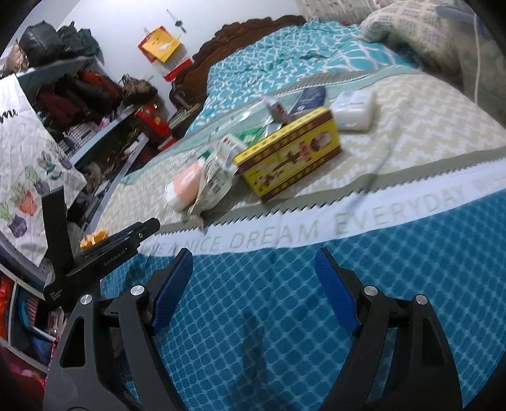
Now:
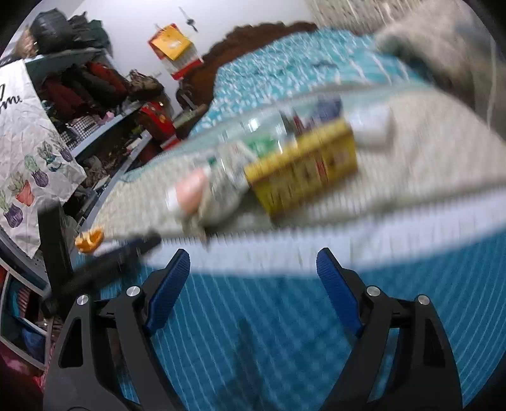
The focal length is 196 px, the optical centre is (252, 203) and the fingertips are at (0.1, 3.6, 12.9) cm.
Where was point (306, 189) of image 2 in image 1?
[293, 172]
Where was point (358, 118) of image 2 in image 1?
[341, 103]
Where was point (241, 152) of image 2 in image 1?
[232, 145]
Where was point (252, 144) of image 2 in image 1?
[242, 137]
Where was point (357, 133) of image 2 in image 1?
[339, 117]
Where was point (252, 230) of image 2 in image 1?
[245, 214]
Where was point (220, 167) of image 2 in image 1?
[213, 160]
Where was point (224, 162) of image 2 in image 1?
[217, 155]
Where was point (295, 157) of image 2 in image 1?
[279, 143]
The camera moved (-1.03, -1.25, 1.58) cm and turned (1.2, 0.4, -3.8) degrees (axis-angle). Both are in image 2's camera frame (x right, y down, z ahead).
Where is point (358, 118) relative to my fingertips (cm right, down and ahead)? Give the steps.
Match in image 1: (341, 103)
Lens distortion: too large to triangulate
Depth ≈ 21.8 cm
Right of the camera ≈ 14.4 cm
Down from the camera ≈ -11.5 cm
From the fingertips = (right, down, depth) - fingertips = (14.4, -11.5, 21.8) - (0.1, 3.6, 12.9) = (14.3, -15.1, 8.9) cm
Between the fingers? no
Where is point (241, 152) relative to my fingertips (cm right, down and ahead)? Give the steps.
Match in image 1: (232, 145)
Lens distortion: small
With the camera's turn undone = (232, 145) rotated by (-1.2, -0.4, 3.8) degrees = (234, 148)
Shift in x = 234 - 241 = -7 px, too small to triangulate
Depth ≈ 22.9 cm
Right of the camera ≈ -1.4 cm
Down from the camera ≈ -6.1 cm
From the fingertips = (right, down, depth) - fingertips = (-1.4, -6.1, 22.9) - (0.1, 3.6, 12.9) = (-1.5, -9.7, 10.0) cm
Between the fingers? no
